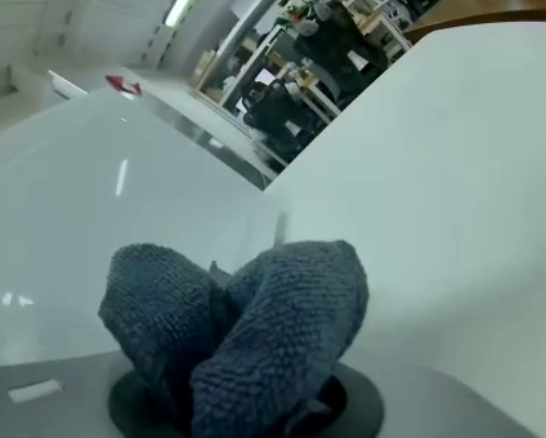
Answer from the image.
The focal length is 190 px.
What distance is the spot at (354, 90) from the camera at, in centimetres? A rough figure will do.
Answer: 132
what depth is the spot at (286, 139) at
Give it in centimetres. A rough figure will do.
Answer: 178
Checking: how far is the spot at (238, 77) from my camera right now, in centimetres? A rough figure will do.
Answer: 220
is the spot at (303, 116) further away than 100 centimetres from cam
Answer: yes
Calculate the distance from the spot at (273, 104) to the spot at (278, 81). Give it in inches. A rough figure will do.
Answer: 9
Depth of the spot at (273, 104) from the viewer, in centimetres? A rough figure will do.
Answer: 158
